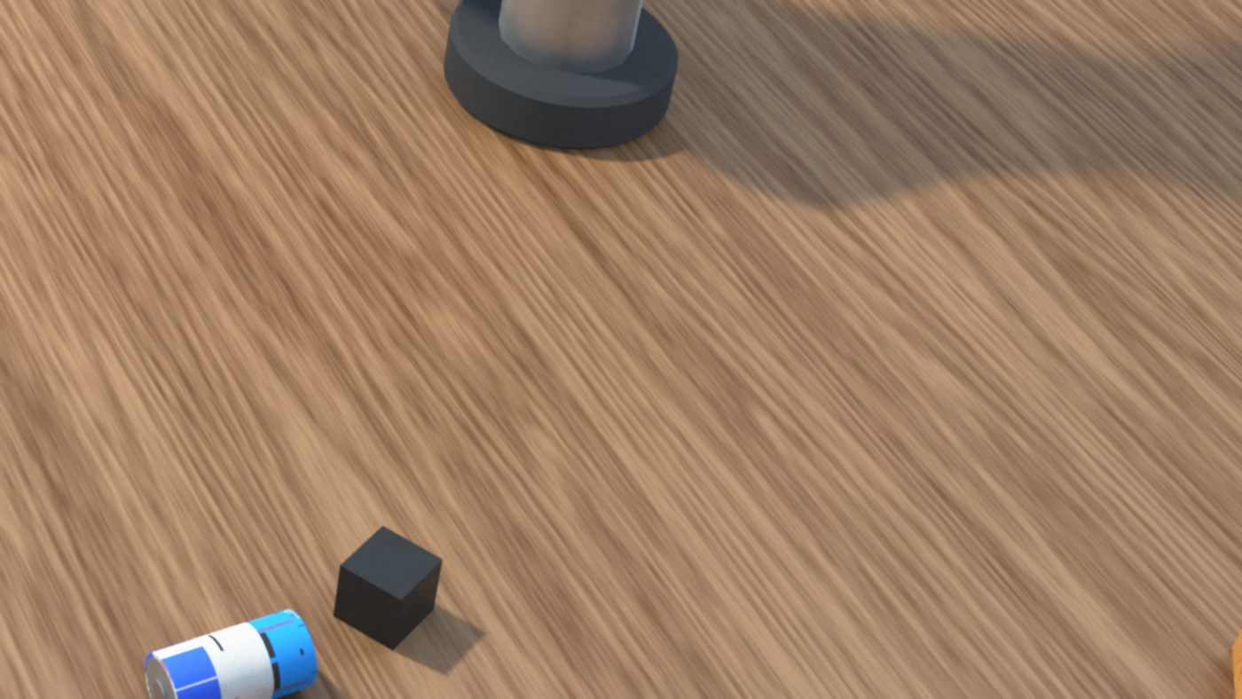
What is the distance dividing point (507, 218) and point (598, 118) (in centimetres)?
8.7

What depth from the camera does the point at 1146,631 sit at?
1083 mm

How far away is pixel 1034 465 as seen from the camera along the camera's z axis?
3.810 ft

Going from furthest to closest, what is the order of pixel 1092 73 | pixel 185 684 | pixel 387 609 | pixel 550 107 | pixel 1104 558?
1. pixel 1092 73
2. pixel 550 107
3. pixel 1104 558
4. pixel 387 609
5. pixel 185 684

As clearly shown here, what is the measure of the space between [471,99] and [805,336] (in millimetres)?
241

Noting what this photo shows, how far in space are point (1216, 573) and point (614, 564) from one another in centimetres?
29.7

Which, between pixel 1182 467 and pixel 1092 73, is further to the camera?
pixel 1092 73

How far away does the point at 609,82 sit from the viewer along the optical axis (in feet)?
4.252

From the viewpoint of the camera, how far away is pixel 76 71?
50.26 inches

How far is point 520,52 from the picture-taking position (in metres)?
1.300

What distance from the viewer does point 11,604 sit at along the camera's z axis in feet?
3.200

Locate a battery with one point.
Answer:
(237,662)

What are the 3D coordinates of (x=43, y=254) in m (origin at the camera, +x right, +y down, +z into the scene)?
(-0.284, -0.047, 1.153)

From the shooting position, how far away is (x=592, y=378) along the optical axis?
1153 millimetres

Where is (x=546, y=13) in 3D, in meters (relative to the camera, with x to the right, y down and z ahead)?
(-0.041, -0.183, 1.277)

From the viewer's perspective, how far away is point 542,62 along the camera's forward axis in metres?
1.295

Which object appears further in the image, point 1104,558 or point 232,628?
point 1104,558

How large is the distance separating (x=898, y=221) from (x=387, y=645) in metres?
0.447
